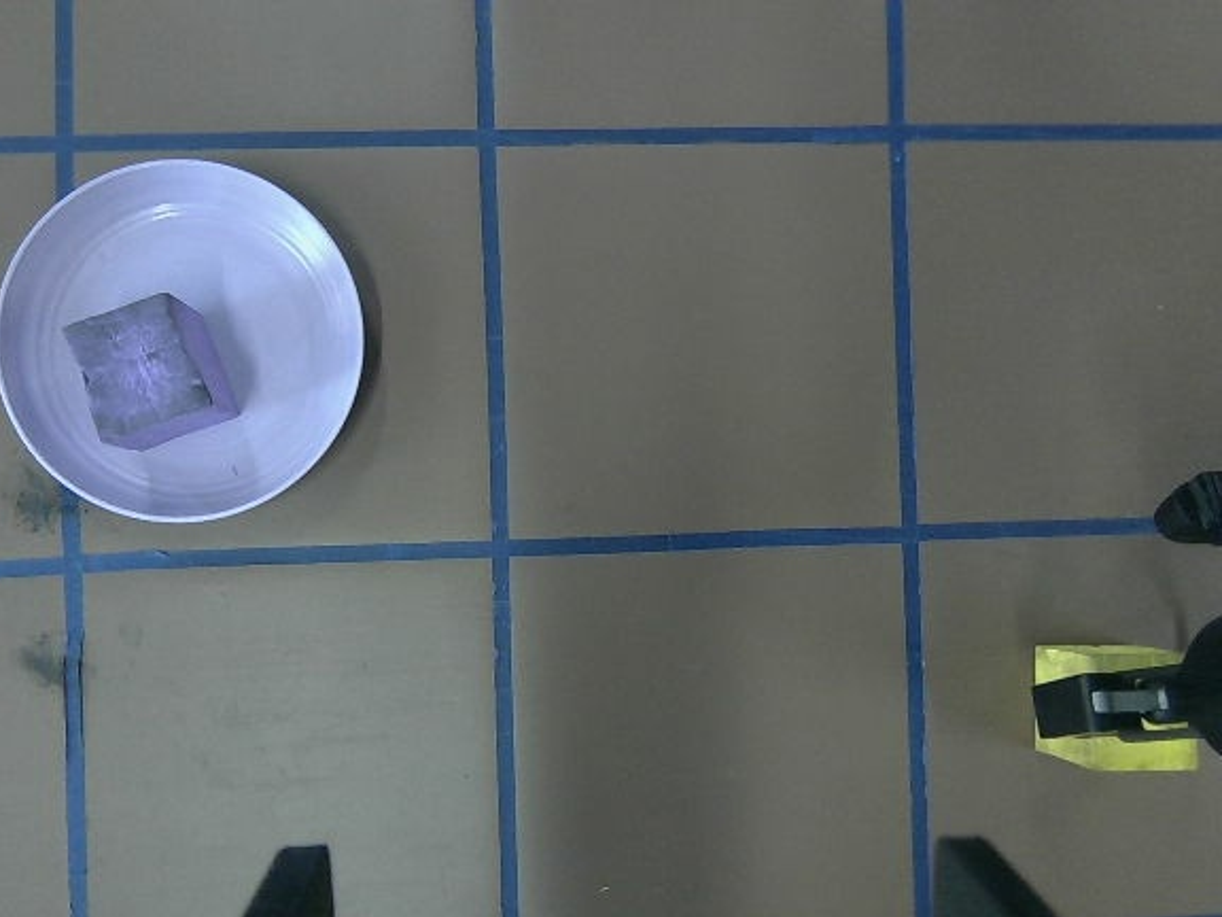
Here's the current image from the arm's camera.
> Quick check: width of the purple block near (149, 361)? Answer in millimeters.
70
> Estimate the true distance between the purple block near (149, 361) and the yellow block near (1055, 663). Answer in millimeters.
519
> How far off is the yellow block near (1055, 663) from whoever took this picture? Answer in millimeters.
556
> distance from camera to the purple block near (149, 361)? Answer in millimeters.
496
